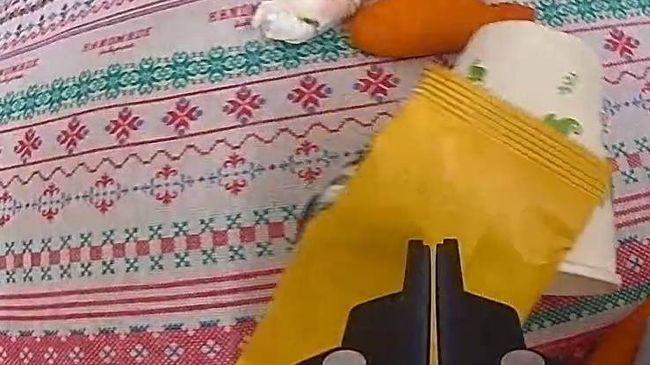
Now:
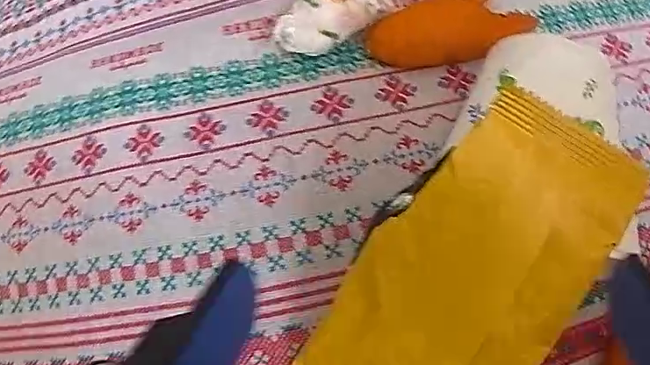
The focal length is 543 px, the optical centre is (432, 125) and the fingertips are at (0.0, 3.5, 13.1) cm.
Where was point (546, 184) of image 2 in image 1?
[483, 181]
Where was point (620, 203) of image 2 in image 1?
[573, 205]
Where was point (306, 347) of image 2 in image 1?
[251, 341]
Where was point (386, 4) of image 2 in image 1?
out of view
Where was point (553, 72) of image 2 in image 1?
[531, 64]
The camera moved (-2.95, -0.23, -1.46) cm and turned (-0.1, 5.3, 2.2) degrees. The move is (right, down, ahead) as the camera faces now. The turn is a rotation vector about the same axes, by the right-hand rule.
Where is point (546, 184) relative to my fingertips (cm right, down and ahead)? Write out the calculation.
In image 1: (483, 181)
Lens distortion: small
With the camera's turn undone = (483, 181) rotated by (0.1, -5.3, -2.2) degrees = (435, 179)
Parallax in x = 435 - 546 = -111 px
Pixels from centre = 435 - 432 = 3 px
Depth = (focal length × move right - pixels from centre × move ahead) / parallax = (543 × (-2.95) - 3 × (-1.46)) / (-111) = (-1601.85 - (-4.38)) / (-111) = -1597.47 / (-111) = 14.4 cm
Right of the camera = (x - centre x) × depth / focal length = (546 - 432) × 14.4 / 543 = 3.0 cm
Down from the camera = (y - centre y) × depth / focal length = (184 - 125) × 14.4 / 543 = 1.6 cm
From the fingertips = (right, down, depth) - fingertips = (3.0, 1.6, 14.4) - (0.0, 3.5, 13.1) = (3.0, -1.9, 1.3) cm
Is that point where the fingertips would close? no
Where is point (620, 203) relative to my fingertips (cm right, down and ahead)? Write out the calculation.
In image 1: (573, 205)
Lens distortion: small
With the camera's turn undone = (573, 205) rotated by (0.1, -5.3, -2.2) degrees = (523, 198)
Parallax in x = 523 - 620 = -97 px
Pixels from centre = 523 - 432 = 91 px
Depth = (focal length × move right - pixels from centre × move ahead) / parallax = (543 × (-2.95) - 91 × (-1.46)) / (-97) = (-1601.85 - (-132.86)) / (-97) = -1468.99 / (-97) = 15.1 cm
Right of the camera ≈ 5.5 cm
Down from the camera ≈ 2.3 cm
From the fingertips = (right, down, depth) - fingertips = (5.5, 2.3, 15.1) - (0.0, 3.5, 13.1) = (5.5, -1.2, 2.0) cm
Is that point where the fingertips would close? no
